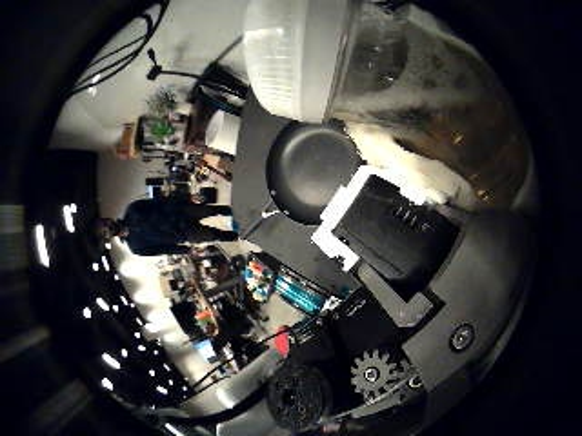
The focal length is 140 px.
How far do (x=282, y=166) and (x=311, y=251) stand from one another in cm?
25.9

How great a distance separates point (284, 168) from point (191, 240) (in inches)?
51.97

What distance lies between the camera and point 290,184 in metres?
0.396

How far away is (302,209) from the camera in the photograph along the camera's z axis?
14.62 inches

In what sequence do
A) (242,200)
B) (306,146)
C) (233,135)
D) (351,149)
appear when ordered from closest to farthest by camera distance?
(351,149) < (306,146) < (242,200) < (233,135)

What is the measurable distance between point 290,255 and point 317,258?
0.094 m

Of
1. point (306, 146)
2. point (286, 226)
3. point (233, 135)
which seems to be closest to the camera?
point (306, 146)

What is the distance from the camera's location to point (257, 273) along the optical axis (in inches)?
55.05

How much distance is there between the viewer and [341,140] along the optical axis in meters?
0.292

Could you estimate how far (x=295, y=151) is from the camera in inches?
14.75

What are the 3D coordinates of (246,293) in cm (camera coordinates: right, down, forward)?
(-72.5, 132.8, 213.7)

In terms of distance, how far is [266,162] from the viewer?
385mm

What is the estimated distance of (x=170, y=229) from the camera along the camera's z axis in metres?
1.029

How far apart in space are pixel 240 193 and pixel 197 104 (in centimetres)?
99.2

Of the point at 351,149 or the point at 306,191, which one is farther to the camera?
the point at 306,191

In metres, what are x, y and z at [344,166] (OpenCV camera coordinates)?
(0.125, -0.110, 0.296)

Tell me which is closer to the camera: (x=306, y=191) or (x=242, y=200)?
(x=306, y=191)

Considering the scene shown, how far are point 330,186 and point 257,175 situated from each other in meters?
0.276

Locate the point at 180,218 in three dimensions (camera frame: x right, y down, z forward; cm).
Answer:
(-103.1, 3.7, 113.2)

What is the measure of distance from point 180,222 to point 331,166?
139.7cm

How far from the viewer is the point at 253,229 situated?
0.432 meters

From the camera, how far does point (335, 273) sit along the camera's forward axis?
1.113ft

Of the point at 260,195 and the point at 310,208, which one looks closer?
the point at 310,208
